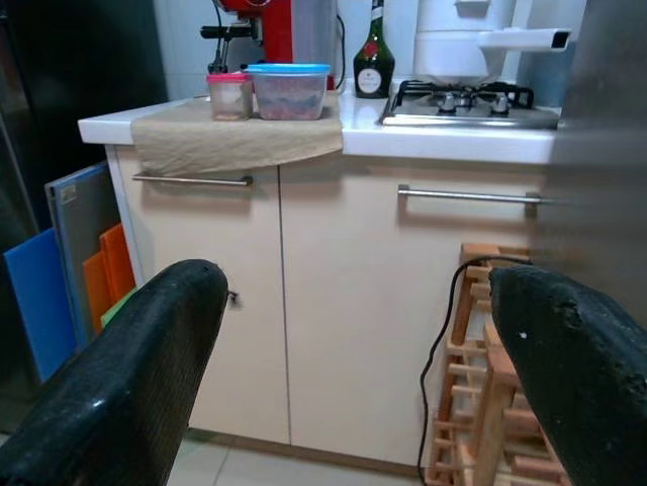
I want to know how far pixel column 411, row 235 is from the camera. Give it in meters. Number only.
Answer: 0.625
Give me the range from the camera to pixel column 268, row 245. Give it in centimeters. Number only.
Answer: 68.5
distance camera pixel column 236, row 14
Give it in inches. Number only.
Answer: 34.3
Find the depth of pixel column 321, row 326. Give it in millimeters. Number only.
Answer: 730
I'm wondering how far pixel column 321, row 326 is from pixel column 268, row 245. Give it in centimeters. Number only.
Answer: 17.6
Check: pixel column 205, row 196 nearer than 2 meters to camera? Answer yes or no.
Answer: yes
